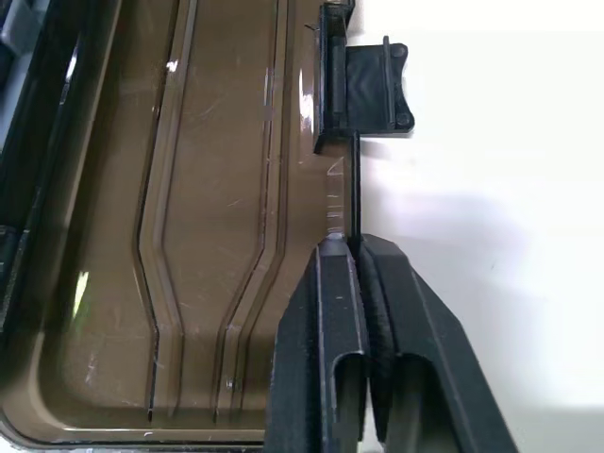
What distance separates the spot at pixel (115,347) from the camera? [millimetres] 95mm
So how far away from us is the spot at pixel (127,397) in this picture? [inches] 3.6in
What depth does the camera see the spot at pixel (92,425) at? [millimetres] 88mm
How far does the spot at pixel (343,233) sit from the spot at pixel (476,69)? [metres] 0.086m
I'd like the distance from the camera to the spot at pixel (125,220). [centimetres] 10.5cm
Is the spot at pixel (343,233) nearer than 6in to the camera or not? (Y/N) Y
